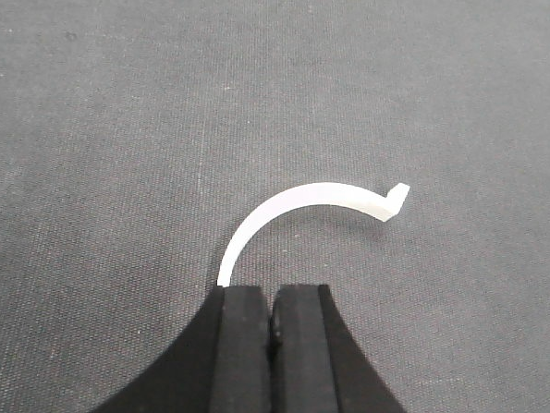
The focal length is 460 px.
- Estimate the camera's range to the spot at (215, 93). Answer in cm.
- 35 cm or so.
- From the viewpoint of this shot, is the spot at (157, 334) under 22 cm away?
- no
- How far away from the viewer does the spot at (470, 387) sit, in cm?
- Approximately 29 cm.
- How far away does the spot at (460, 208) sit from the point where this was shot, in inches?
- Approximately 13 in.
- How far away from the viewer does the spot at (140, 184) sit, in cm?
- The camera is 31 cm from the spot at (140, 184).
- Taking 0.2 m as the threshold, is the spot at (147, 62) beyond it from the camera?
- yes
